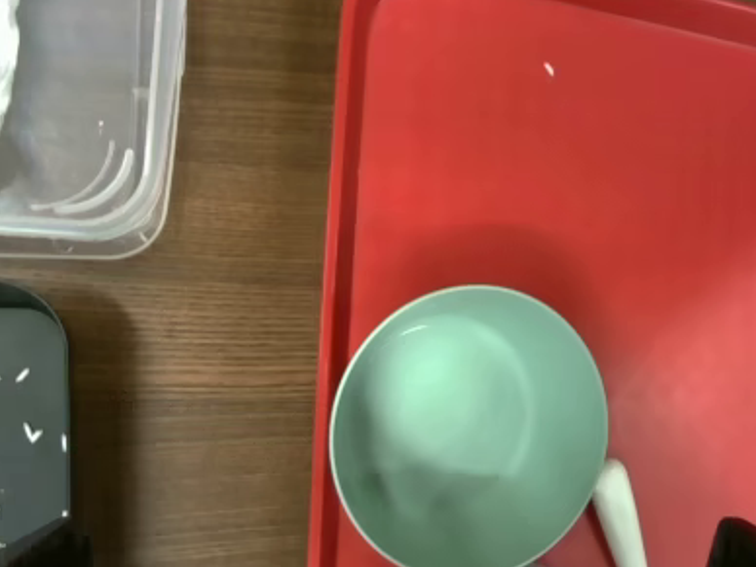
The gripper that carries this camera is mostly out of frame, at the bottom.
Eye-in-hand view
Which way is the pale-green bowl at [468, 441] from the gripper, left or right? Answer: Right
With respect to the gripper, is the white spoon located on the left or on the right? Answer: Right
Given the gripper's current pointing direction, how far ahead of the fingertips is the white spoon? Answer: 17.3 cm
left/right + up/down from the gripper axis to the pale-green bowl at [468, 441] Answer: Right by 3.0 cm, then down by 10.7 cm
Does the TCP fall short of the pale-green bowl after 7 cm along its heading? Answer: Yes
